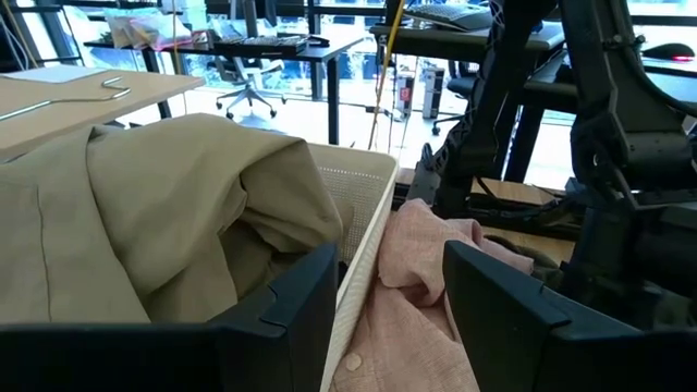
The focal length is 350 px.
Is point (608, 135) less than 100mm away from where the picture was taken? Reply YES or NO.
NO.
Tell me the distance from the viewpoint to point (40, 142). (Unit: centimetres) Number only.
79.6
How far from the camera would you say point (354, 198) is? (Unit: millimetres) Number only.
401
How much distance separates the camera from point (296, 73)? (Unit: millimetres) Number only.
3295
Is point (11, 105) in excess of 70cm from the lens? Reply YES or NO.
YES.
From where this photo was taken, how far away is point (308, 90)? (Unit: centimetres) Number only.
335.1
